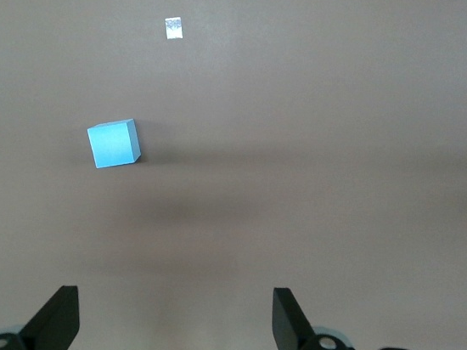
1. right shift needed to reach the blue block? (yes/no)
No
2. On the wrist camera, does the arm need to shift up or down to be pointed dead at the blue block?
Up
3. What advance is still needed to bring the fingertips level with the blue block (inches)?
Approx. 13.1 inches
